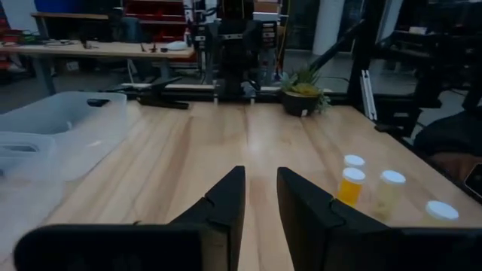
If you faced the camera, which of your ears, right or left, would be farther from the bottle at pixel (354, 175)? Right
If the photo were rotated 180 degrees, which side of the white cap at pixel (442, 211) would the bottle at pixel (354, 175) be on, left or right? Right
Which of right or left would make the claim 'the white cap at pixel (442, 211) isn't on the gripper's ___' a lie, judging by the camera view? Right
